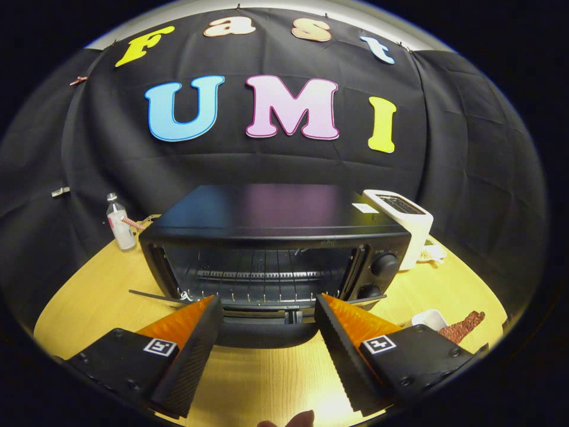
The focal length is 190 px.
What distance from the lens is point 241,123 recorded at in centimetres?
62.0

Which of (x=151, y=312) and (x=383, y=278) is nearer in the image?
(x=383, y=278)

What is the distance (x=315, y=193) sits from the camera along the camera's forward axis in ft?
1.054

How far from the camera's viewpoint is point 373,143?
2.353ft

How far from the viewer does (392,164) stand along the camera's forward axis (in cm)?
76.7

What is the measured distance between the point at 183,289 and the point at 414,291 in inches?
17.82

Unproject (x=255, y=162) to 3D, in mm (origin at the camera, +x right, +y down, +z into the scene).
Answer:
(-104, -216, 683)

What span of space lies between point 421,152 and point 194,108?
1056 mm

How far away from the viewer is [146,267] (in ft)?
1.181

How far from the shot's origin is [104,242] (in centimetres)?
61.7

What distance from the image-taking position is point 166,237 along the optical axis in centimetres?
18.2

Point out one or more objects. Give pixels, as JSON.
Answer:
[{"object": "toaster oven", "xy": [275, 249]}, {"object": "wooden table", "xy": [261, 379]}]

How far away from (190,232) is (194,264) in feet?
0.514

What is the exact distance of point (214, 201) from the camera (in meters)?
0.272

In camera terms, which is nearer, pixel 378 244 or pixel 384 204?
pixel 378 244

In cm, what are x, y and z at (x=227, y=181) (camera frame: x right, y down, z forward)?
(-20.9, -14.0, 69.5)

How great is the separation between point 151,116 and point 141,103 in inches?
3.96

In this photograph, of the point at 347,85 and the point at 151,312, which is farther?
the point at 347,85
